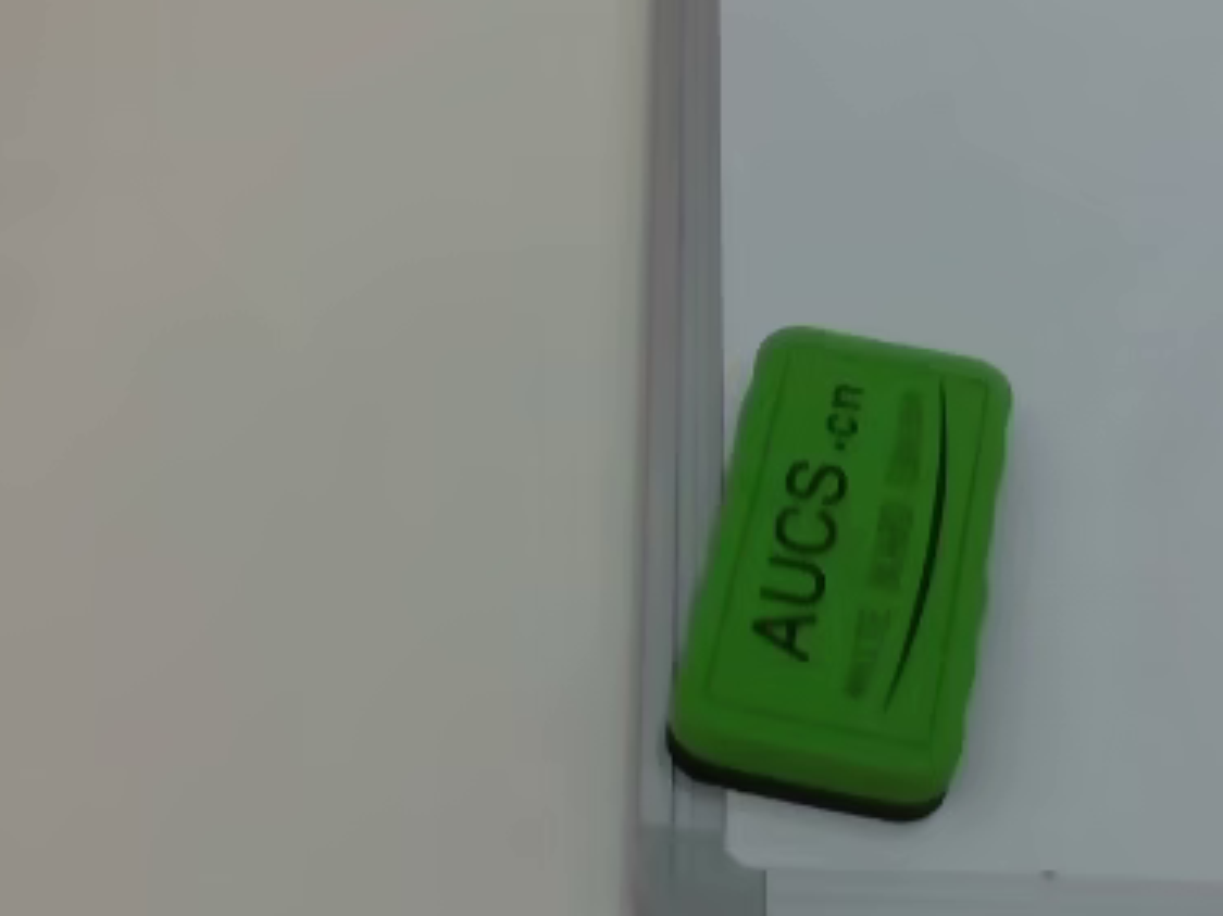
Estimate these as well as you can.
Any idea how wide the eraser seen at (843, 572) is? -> 58 mm, roughly.
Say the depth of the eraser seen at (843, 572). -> Maybe 407 mm.
